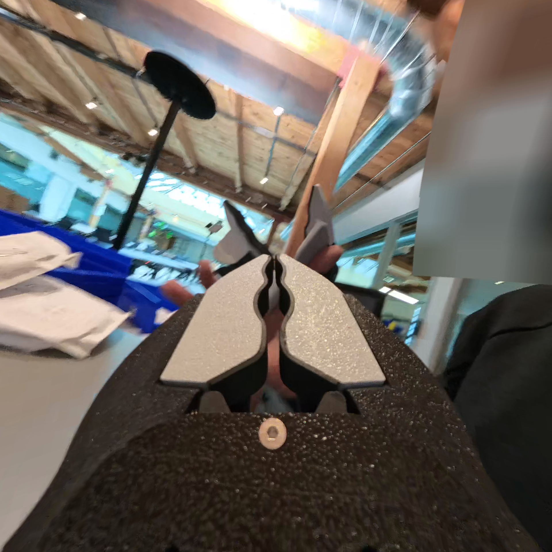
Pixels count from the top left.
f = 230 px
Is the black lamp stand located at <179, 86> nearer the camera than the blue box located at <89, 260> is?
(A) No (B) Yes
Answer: (A) No
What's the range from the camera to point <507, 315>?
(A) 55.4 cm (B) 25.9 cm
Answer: (B) 25.9 cm
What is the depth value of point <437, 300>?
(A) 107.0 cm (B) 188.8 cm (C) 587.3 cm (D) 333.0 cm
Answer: (B) 188.8 cm
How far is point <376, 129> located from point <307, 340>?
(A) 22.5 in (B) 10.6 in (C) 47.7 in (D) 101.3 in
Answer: (D) 101.3 in
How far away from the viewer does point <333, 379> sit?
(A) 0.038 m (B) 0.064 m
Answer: (B) 0.064 m
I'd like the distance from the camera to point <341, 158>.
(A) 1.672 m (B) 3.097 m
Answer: (A) 1.672 m
